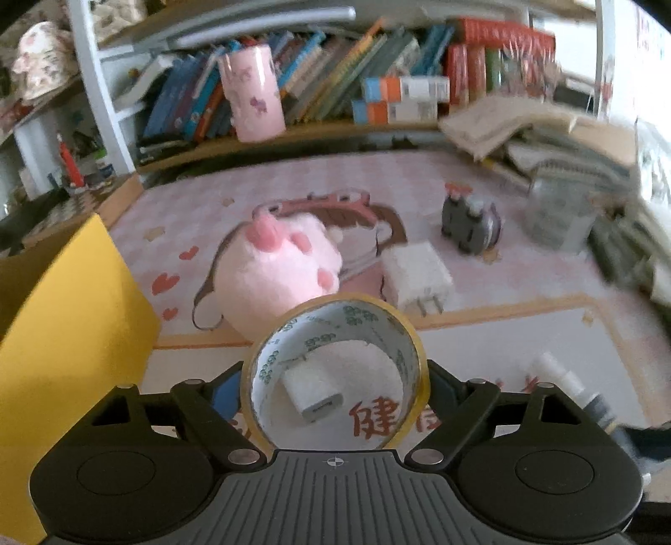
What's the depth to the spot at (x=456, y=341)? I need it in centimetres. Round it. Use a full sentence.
The spot at (x=456, y=341) has a depth from the camera of 21 cm.
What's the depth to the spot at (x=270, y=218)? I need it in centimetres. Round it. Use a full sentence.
The spot at (x=270, y=218) has a depth from the camera of 17 cm.
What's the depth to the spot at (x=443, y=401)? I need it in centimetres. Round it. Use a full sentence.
The spot at (x=443, y=401) has a depth from the camera of 11 cm.
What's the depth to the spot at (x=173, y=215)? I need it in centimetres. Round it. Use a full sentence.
The spot at (x=173, y=215) has a depth from the camera of 40 cm.
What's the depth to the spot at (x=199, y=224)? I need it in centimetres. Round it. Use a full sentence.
The spot at (x=199, y=224) has a depth from the camera of 37 cm.
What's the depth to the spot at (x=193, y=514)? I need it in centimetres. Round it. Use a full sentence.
The spot at (x=193, y=514) has a depth from the camera of 4 cm.
